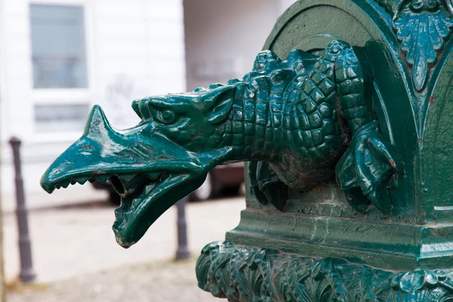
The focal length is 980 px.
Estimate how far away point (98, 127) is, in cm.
147.9
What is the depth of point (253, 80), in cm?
156.6
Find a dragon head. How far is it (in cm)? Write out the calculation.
Location: (149, 155)
Edge pixels: (50, 192), (232, 103)
Apparent size = √((232 - 50)² + (192 - 103)²) = 203 px
Actual size ≈ 30.9 cm
Depth = focal length × actual size / apparent size = 980 × 30.9 / 203 = 149.2 cm
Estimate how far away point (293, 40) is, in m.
1.739
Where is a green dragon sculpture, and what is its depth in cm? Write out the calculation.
Location: (243, 128)
Edge pixels: (44, 177), (373, 116)
Apparent size = √((373 - 44)² + (177 - 116)²) = 335 px
Actual size ≈ 51.1 cm
Depth = focal length × actual size / apparent size = 980 × 51.1 / 335 = 149.5 cm
